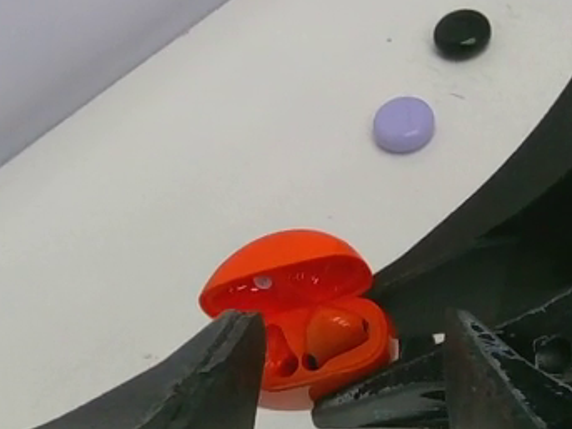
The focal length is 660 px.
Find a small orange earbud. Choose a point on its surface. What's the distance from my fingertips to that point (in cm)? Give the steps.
Where the fingertips would meet: pixel (349, 324), depth ≈ 14.9 cm
Small orange earbud: pixel (336, 331), depth ≈ 17.1 cm
Forward = object depth - fingertip depth = 17.1 - 14.9 = 2.2 cm
Right of the fingertips ≈ -0.4 cm
Down from the fingertips ≈ 0.4 cm
Straight-line distance = sqrt(forward^2 + right^2 + down^2) = sqrt(2.2^2 + (-0.4)^2 + 0.4^2) = 2.3 cm
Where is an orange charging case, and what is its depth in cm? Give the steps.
Location: (294, 276)
Edge pixels: (261, 239), (336, 390)
Apparent size = sqrt((336 - 261)^2 + (390 - 239)^2) = 169 px
Real size ≈ 4.4 cm
Distance = focal length * real size / apparent size = 660 * 4.4 / 169 = 17.2 cm
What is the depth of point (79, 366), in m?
0.492
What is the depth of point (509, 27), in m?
0.565
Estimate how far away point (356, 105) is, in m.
0.561
